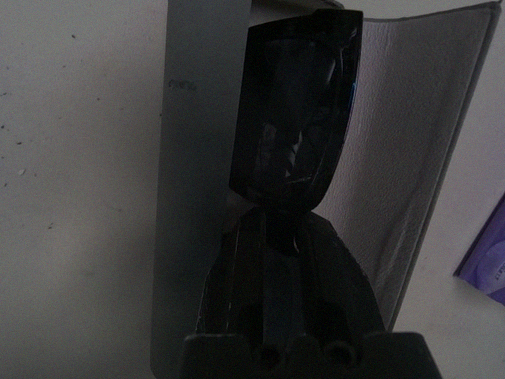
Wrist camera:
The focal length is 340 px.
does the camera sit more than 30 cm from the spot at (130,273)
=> no
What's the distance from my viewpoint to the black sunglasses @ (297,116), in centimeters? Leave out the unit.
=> 11.2
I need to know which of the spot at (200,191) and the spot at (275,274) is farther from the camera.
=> spot at (275,274)
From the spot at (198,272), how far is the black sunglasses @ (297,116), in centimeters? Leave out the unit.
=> 6.2
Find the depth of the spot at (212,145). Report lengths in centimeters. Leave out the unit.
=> 10.2
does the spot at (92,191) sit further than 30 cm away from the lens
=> no
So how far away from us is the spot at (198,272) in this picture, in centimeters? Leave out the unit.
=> 11.6
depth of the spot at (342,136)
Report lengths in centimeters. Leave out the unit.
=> 11.2
